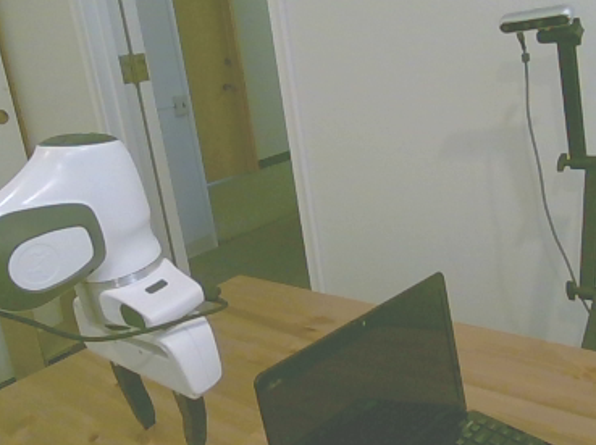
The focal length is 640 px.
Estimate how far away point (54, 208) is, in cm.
52.8
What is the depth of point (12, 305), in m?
0.514
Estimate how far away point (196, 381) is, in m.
0.593
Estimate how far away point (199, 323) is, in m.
0.601
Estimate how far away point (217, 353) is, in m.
0.612
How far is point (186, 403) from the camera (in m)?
0.638
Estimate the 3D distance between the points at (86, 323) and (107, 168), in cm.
21.4
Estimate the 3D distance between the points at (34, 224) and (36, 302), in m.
0.065
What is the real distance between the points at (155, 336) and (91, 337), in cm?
15.4
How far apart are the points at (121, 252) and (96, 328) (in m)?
0.141
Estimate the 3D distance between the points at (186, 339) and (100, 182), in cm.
16.2
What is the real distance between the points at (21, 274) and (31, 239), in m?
0.029
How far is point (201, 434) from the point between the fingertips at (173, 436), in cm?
5.5
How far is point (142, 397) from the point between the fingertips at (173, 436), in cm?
5.6
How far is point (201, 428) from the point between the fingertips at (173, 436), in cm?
6.0
